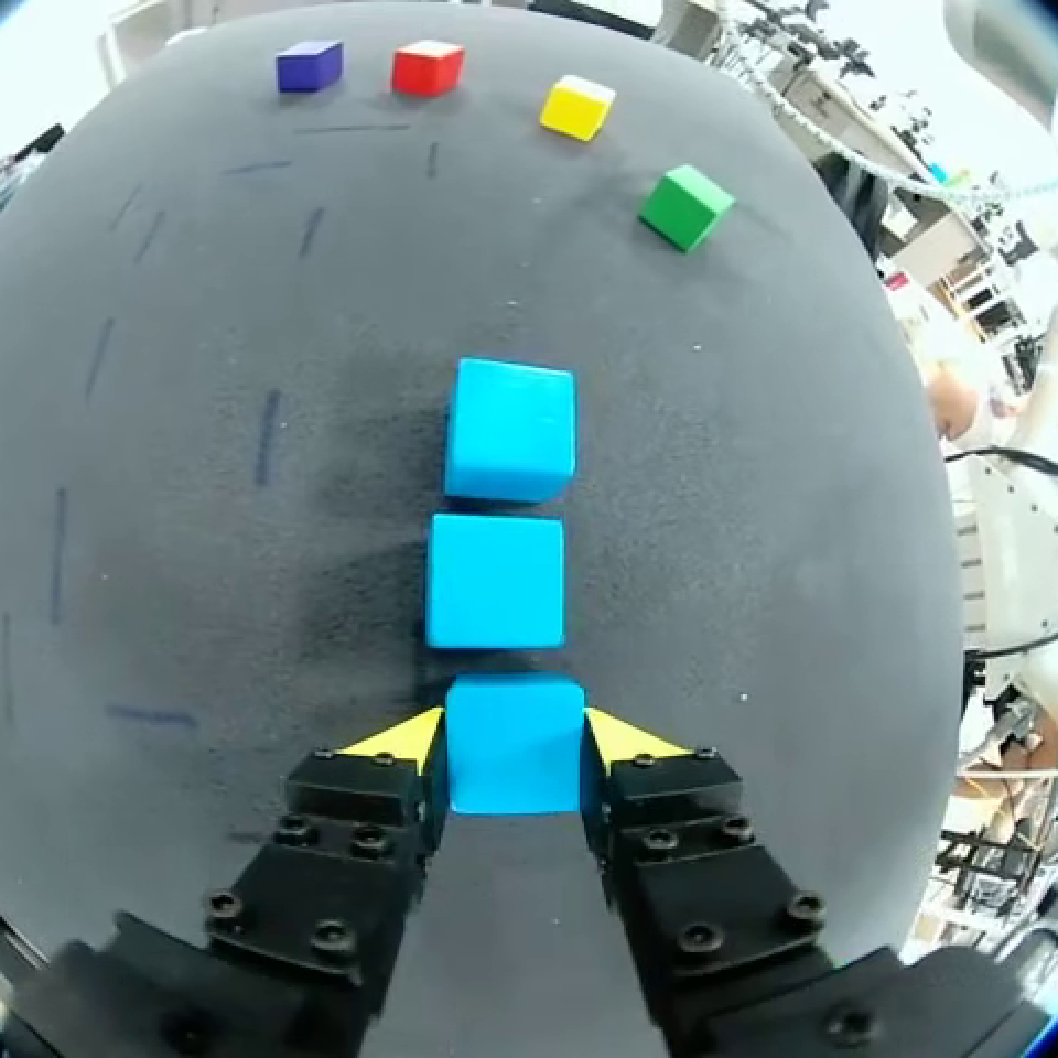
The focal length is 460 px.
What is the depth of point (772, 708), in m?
0.146
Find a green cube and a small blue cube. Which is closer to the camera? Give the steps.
Green cube: pixel (684, 208), depth: about 15.9 cm
Small blue cube: pixel (514, 408), depth: about 11.2 cm
Depths: 11.2 < 15.9
Closer to the camera: small blue cube
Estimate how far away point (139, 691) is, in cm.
10.2
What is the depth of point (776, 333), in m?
0.184
